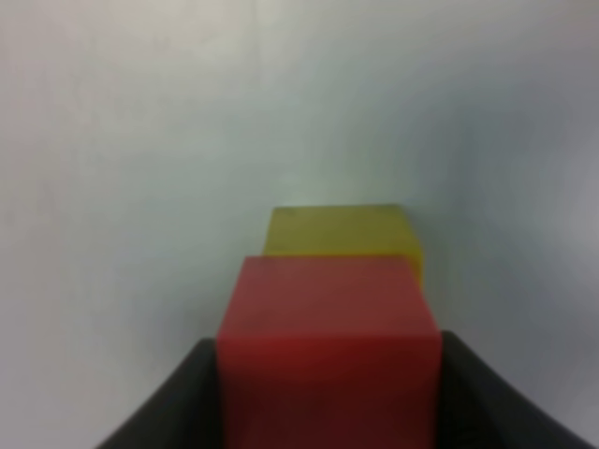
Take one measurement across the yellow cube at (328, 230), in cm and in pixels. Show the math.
Physical size ≈ 4.6 cm
Endpoints: (271, 219), (421, 248)
Apparent size = √((421 − 271)² + (248 − 219)²) = 153 px
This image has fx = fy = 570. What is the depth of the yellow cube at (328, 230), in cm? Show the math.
Depth = focal length × physical size / apparent size = 570 × 4.6 / 153 = 17.1 cm
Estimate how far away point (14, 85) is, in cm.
16.6
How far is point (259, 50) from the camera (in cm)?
16.4
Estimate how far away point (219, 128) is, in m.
0.170
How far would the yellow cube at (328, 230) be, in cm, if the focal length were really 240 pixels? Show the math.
Depth = focal length × physical size / apparent size = 240 × 4.6 / 153 = 7.2 cm
